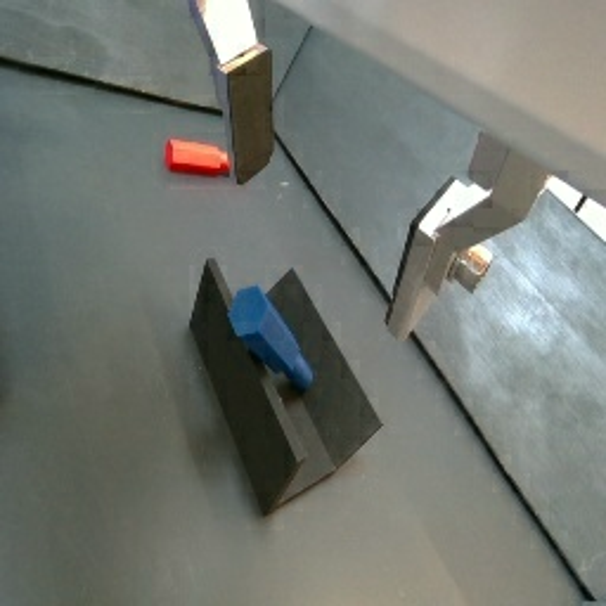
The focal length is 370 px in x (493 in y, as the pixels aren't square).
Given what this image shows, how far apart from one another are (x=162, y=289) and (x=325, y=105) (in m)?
0.359

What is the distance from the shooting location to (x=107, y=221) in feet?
0.992

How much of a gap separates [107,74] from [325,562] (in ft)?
1.409

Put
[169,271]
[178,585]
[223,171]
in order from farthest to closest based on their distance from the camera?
[223,171], [169,271], [178,585]

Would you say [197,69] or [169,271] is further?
[197,69]

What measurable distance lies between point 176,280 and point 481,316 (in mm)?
304

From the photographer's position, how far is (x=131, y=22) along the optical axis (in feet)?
1.381

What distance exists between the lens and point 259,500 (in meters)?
0.224

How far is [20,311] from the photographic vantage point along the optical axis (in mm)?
225

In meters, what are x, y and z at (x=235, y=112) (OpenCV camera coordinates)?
(-0.023, -0.055, 0.139)

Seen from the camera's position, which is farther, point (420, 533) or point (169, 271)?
point (169, 271)

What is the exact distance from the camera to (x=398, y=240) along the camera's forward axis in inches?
17.26

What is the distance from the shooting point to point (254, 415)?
0.220 m

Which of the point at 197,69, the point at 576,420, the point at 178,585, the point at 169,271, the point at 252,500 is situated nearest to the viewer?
the point at 178,585

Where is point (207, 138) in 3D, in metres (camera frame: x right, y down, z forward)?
(-0.110, -0.155, 0.458)

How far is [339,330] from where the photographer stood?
14.06 inches

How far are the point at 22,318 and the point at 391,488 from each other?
0.860ft

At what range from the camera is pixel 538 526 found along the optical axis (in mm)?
323

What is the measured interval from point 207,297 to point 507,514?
286 millimetres

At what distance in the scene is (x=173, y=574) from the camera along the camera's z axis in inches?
7.21

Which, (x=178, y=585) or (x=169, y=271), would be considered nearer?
(x=178, y=585)

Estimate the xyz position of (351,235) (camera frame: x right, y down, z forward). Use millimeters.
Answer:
(69, -65, 459)

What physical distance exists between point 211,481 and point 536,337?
328mm
